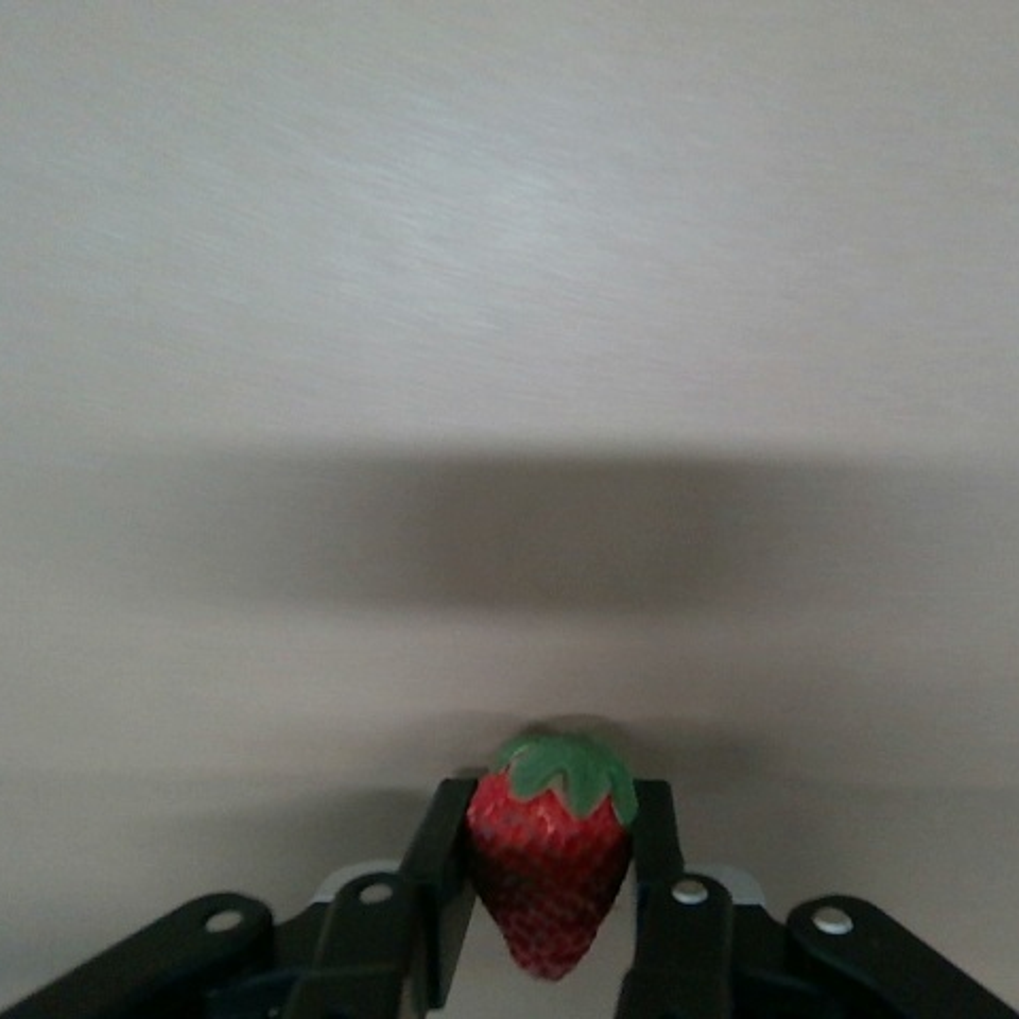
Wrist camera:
Question: Would you mind estimating how wide the strawberry @ column 546, row 873 is (m)?
Answer: About 0.029 m, judging by the image.

Question: please estimate depth for the strawberry @ column 546, row 873
In m, please.
Answer: About 0.135 m from the camera.

